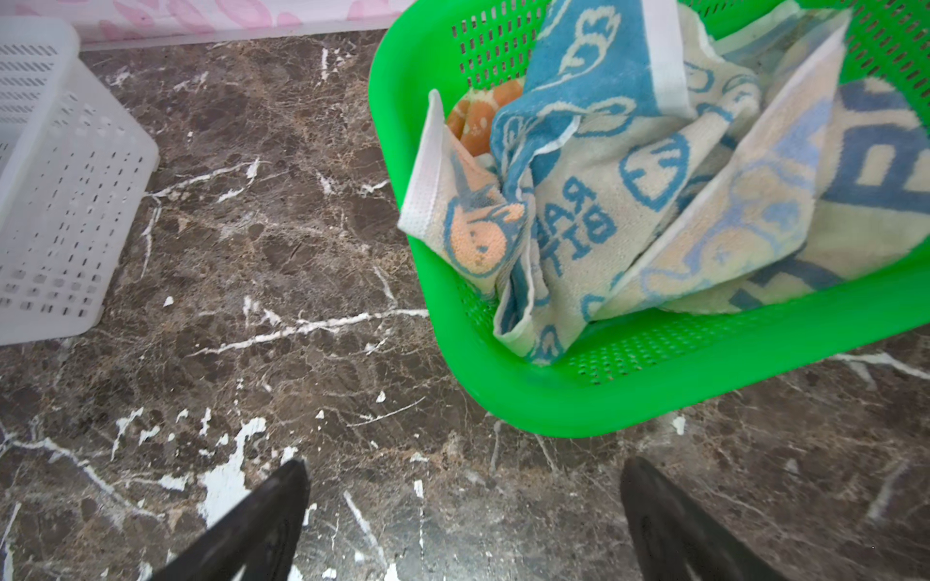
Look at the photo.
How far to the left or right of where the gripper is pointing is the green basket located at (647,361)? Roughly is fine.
Right 97 millimeters
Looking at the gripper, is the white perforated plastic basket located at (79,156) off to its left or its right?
Left
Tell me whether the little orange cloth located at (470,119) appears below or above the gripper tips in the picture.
Above
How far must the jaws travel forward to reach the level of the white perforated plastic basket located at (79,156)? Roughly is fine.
239 millimeters
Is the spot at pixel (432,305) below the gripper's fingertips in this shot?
No
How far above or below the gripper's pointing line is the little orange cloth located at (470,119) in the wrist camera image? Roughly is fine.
Up 85 millimeters
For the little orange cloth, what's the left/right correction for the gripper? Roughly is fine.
Right 9 millimeters
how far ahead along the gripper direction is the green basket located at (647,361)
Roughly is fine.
73 millimeters
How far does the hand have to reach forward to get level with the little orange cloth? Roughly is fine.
229 millimeters
